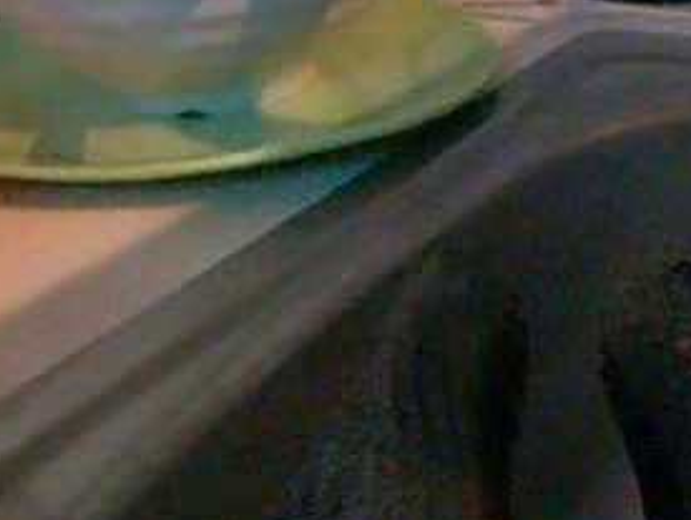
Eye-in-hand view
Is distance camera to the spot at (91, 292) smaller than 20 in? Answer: Yes.
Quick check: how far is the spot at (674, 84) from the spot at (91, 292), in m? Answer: 0.202 m.
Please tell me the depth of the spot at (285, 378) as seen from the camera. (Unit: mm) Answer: 223 mm.
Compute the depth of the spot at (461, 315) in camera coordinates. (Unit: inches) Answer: 3.4 in.
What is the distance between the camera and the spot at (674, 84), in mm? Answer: 334 mm.
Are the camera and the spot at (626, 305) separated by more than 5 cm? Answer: Yes.
